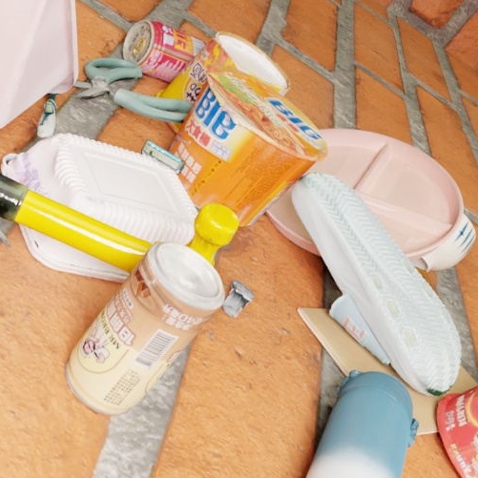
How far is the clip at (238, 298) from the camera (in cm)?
78.8
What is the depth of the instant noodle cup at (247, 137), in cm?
91.6
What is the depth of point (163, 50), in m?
1.068
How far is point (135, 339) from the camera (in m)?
0.548
